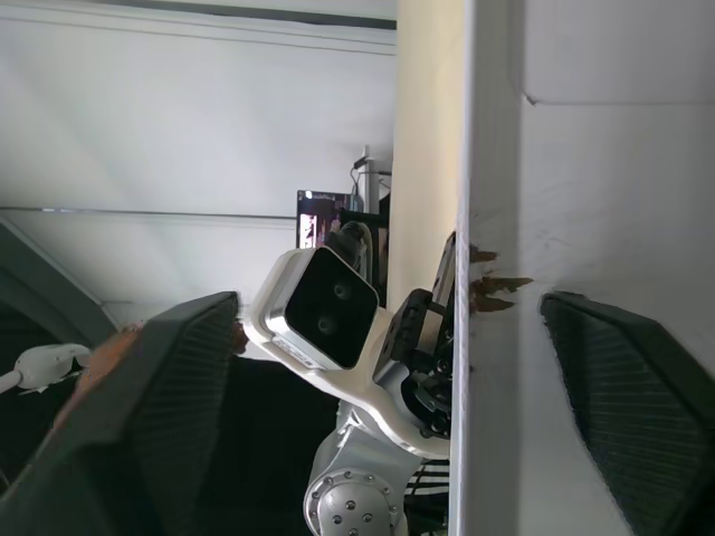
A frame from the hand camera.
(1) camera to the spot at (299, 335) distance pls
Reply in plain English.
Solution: The spot at (299, 335) lies at roughly 6.5 inches from the camera.
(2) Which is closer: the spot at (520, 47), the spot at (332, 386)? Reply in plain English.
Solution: Between the spot at (520, 47) and the spot at (332, 386), the one more in the foreground is the spot at (520, 47).
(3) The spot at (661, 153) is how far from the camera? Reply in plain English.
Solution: Looking through the camera, the spot at (661, 153) is about 4.1 inches away.
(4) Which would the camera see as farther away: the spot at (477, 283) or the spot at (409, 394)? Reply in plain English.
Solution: Between the spot at (477, 283) and the spot at (409, 394), the greater distance from the camera belongs to the spot at (409, 394).
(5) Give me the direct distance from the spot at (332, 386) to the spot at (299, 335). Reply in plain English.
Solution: The distance of the spot at (332, 386) from the spot at (299, 335) is about 1.2 inches.
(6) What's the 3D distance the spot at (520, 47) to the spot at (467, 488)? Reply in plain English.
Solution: Between the spot at (520, 47) and the spot at (467, 488), the distance is 4.1 inches.
